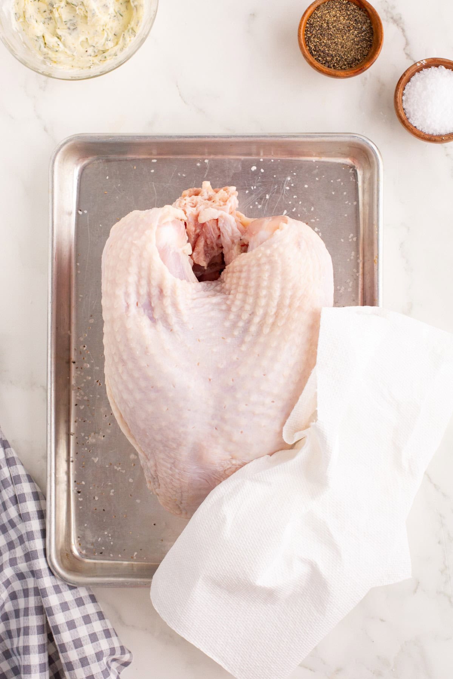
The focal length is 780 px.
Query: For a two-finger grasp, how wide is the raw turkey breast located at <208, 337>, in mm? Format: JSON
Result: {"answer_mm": 150}
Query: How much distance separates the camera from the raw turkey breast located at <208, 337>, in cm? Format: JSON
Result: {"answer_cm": 55.3}
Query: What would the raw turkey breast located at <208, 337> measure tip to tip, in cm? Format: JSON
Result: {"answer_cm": 23.5}
